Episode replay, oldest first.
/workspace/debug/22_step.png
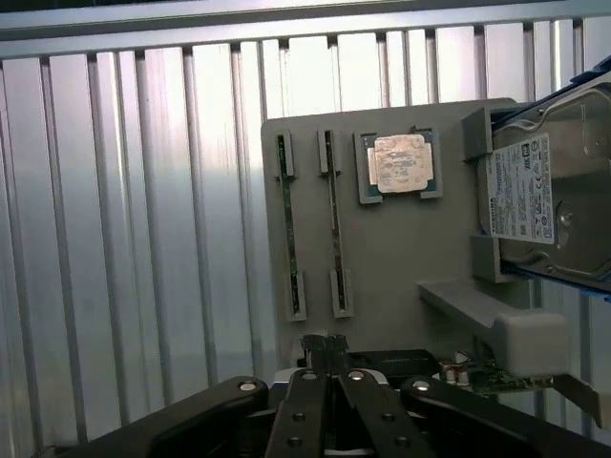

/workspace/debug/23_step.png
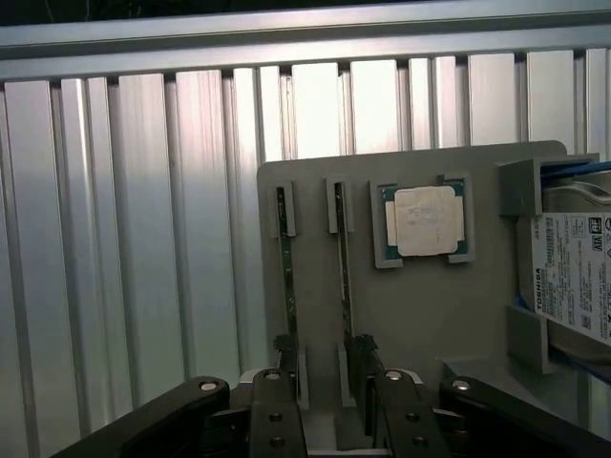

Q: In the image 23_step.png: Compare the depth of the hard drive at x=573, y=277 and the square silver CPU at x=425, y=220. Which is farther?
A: the square silver CPU
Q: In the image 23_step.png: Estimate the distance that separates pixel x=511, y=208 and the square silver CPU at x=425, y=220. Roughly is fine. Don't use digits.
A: five centimetres
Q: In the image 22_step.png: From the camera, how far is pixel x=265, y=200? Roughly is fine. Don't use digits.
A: thirty-one centimetres
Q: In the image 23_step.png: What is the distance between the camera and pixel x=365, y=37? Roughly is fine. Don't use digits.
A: twenty-five centimetres
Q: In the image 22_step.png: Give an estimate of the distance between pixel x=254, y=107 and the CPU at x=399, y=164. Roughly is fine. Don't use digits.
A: thirteen centimetres
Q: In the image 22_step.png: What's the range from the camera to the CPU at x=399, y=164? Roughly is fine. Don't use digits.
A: twenty-nine centimetres
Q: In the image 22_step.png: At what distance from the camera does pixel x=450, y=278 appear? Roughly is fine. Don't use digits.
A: thirty centimetres
